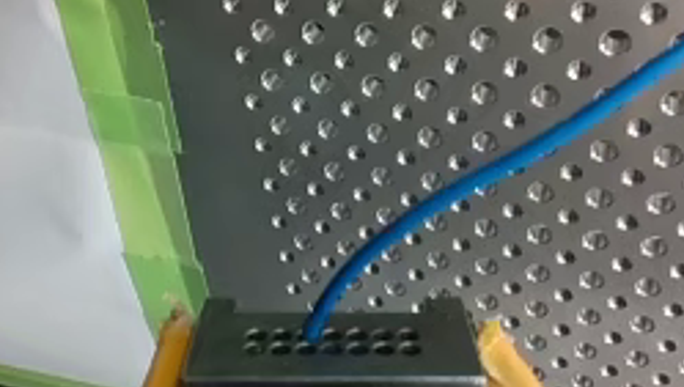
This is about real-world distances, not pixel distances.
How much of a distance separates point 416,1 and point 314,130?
2.75 inches

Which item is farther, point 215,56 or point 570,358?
point 570,358

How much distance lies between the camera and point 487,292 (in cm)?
34.6

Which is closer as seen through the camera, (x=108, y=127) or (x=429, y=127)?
(x=429, y=127)

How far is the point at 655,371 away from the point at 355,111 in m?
0.164

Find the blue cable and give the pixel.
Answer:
(583,116)

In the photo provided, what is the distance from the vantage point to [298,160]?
0.336 meters

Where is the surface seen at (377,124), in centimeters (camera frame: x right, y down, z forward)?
(1.4, -2.6, 31.6)

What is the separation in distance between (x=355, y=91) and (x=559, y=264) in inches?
4.12

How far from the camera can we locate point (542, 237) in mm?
322

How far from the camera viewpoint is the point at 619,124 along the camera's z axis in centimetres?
28.1

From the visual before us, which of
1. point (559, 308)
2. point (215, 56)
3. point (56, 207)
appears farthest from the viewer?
point (56, 207)

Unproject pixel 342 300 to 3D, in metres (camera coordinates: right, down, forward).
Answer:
(0.000, 0.050, 0.380)

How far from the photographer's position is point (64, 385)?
523 mm

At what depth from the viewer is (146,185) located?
1.230 ft

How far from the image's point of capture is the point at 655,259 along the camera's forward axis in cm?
30.9

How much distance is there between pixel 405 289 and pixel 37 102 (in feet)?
0.602

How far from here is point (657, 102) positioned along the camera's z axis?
0.889ft
